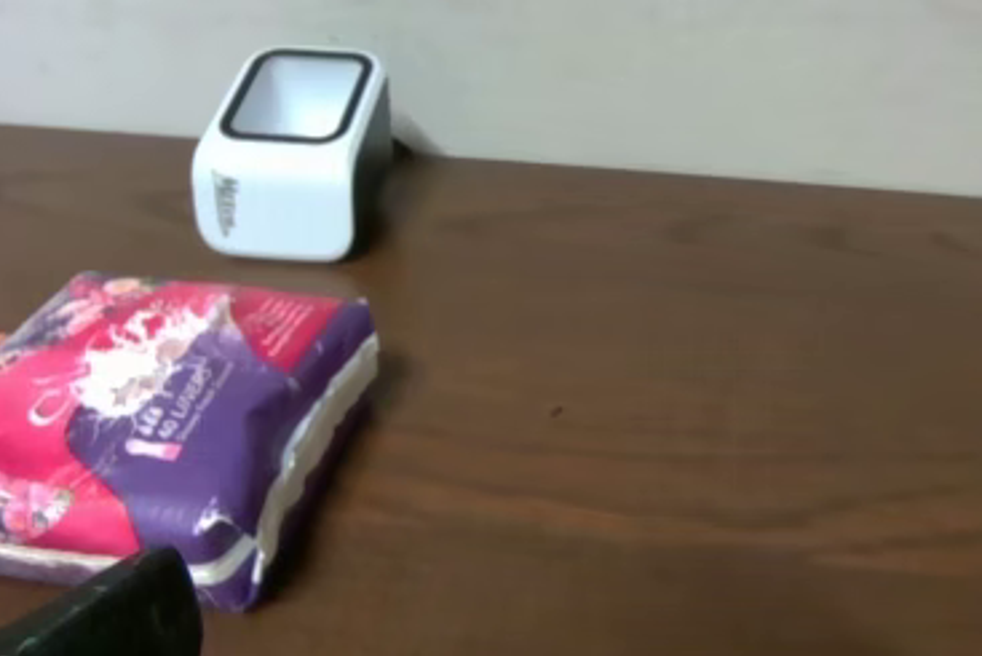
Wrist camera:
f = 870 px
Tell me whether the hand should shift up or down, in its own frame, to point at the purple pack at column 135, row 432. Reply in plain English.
To aim directly at the purple pack at column 135, row 432, the end effector must shift, in its own frame, down.
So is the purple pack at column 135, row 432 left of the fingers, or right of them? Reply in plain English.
Compared with the jaws, the purple pack at column 135, row 432 is off to the left.
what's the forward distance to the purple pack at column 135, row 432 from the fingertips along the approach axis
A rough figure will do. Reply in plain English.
Along the tool axis, the purple pack at column 135, row 432 sits beyond the tool tip by 16 cm.
